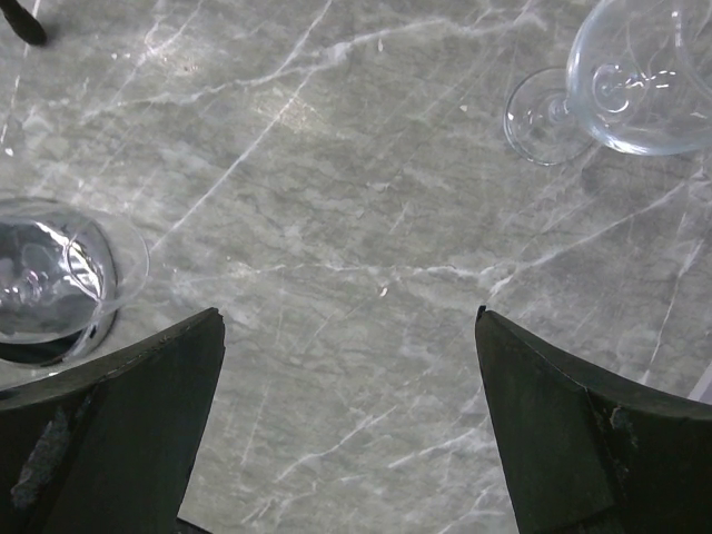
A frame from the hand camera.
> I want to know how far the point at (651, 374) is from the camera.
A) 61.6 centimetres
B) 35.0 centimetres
B
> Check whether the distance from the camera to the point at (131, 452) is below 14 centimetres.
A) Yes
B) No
A
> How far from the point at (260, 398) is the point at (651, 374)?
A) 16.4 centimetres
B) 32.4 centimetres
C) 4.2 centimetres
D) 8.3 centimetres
B
